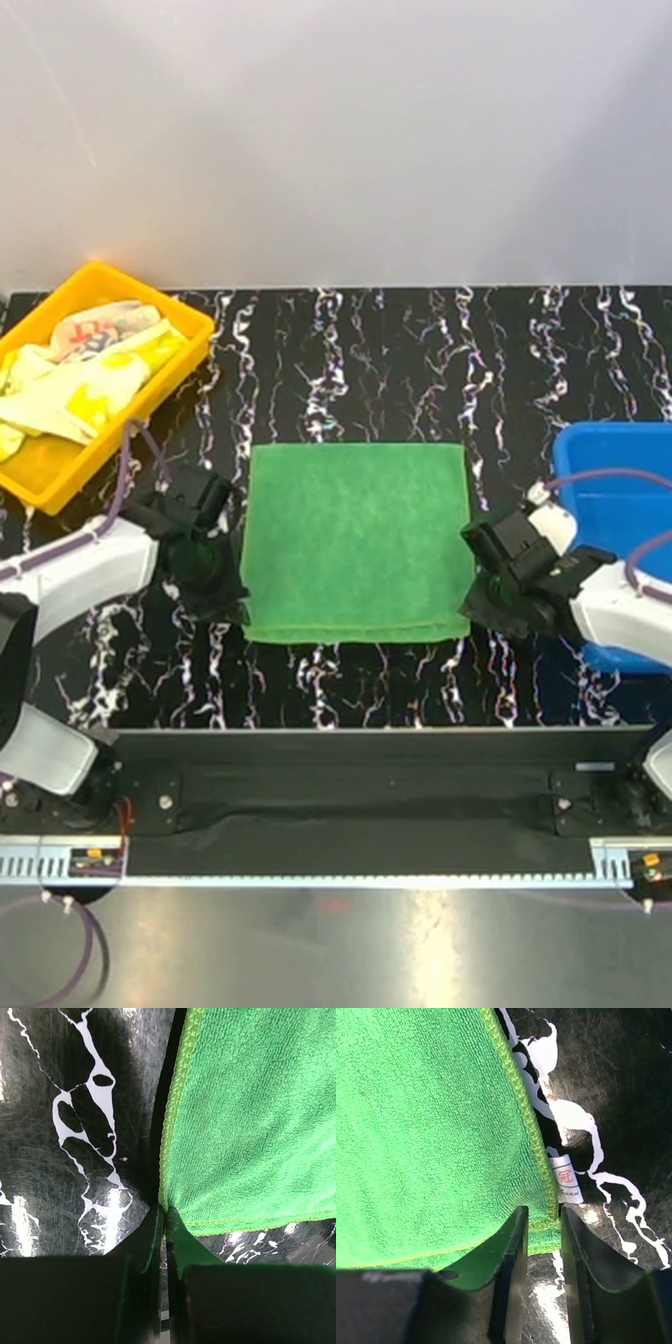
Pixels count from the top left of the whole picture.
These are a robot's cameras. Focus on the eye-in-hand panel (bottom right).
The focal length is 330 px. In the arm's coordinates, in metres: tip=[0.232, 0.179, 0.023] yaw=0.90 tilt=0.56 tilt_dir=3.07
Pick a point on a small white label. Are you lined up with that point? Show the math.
Small white label: pixel (567, 1178)
Where the gripper would land: (549, 1206)
Gap right in the image ≈ 0.007 m
Gap up in the image ≈ 0.015 m
Image right, in the arm's axes = (cos(yaw), sin(yaw)) = (cos(0.90), sin(0.90)) = (0.622, 0.783)
Image up, in the arm's axes = (-sin(yaw), cos(yaw)) = (-0.783, 0.622)
Move = gap right * image right + gap up * image up = 0.007 * (0.622, 0.783) + 0.015 * (-0.783, 0.622) = (-0.007, 0.015) m
Goal = tip + move = (0.232, 0.179) + (-0.007, 0.015) = (0.225, 0.194) m
Distance to move = sqrt((-0.007)^2 + 0.015^2) = 0.017 m
Lined up (within 0.02 m)? 0.017 < 0.02, so yes
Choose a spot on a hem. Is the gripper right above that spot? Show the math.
Hem: pixel (552, 1193)
Where the gripper would land: (549, 1206)
Gap right in the image ≈ 0.002 m
Gap up in the image ≈ 0.008 m
Image right, in the arm's axes = (cos(yaw), sin(yaw)) = (cos(0.90), sin(0.90)) = (0.622, 0.783)
Image up, in the arm's axes = (-sin(yaw), cos(yaw)) = (-0.783, 0.622)
Move = gap right * image right + gap up * image up = 0.002 * (0.622, 0.783) + 0.008 * (-0.783, 0.622) = (-0.005, 0.007) m
Goal = tip + move = (0.232, 0.179) + (-0.005, 0.007) = (0.227, 0.186) m
Distance to move = sqrt((-0.005)^2 + 0.007^2) = 0.009 m
Lined up (within 0.02 m)? 0.009 < 0.02, so yes
